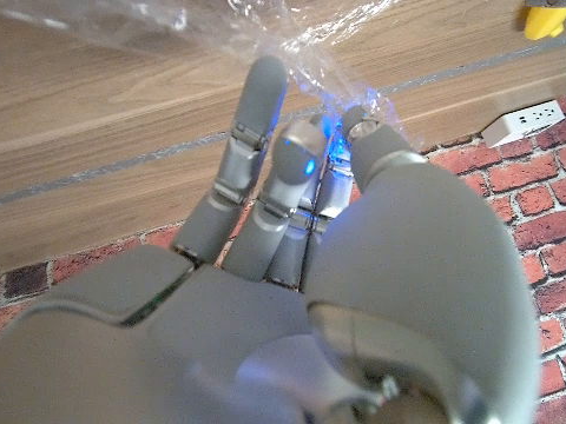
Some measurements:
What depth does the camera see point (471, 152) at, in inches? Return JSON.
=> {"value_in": 24.8}
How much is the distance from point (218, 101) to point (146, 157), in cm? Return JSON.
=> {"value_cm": 12.7}
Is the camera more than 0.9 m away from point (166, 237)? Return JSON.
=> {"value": false}
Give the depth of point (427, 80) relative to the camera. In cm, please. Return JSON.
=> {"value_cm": 36.6}
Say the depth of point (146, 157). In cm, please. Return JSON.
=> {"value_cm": 35.1}
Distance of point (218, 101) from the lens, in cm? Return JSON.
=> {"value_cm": 29.5}
